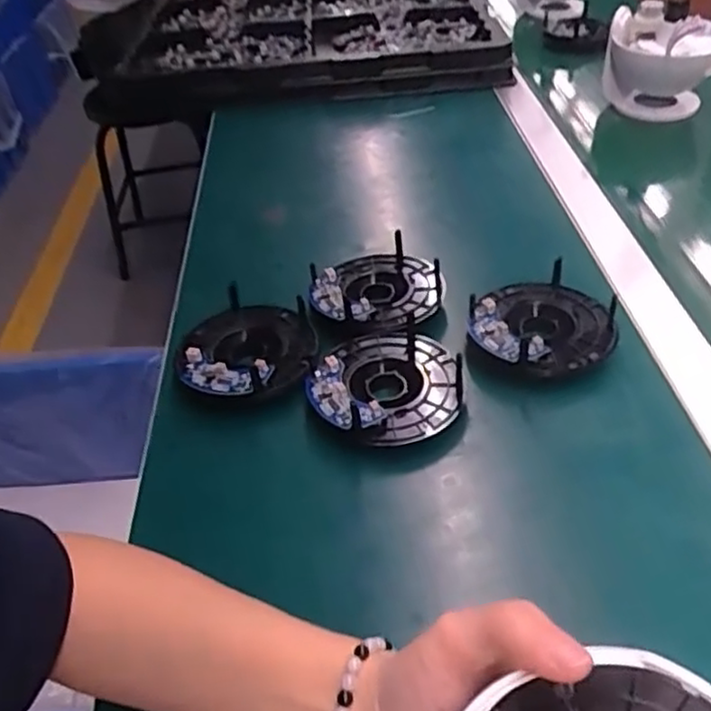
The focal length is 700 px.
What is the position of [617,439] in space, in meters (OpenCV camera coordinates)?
(0.162, 0.052, 0.434)

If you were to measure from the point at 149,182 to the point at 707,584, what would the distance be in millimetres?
1905

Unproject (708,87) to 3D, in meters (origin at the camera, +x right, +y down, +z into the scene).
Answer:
(0.595, -0.452, 1.183)

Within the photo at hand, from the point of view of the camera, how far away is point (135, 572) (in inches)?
12.73

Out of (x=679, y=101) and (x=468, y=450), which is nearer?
(x=468, y=450)

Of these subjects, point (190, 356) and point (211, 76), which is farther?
point (211, 76)

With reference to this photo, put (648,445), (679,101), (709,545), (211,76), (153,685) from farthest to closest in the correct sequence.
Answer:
(211,76) → (679,101) → (648,445) → (709,545) → (153,685)

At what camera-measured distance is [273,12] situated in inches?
42.41

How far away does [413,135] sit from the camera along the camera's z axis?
30.19 inches

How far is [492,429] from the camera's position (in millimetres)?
454

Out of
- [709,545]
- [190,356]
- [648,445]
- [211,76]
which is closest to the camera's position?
[709,545]

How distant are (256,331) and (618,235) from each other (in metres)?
0.922

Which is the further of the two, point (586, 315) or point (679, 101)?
point (679, 101)

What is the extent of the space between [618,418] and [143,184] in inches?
71.70

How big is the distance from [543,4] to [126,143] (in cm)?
107.5

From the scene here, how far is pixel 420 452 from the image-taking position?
0.434m

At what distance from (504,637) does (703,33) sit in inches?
27.62

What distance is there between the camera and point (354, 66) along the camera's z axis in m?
0.838

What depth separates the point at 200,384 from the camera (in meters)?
0.467

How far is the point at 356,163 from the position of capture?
736 millimetres

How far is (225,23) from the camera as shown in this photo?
1.017m

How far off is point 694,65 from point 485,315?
1.445 ft

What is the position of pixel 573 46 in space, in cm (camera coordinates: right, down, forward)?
(28.1, -39.9, 90.6)
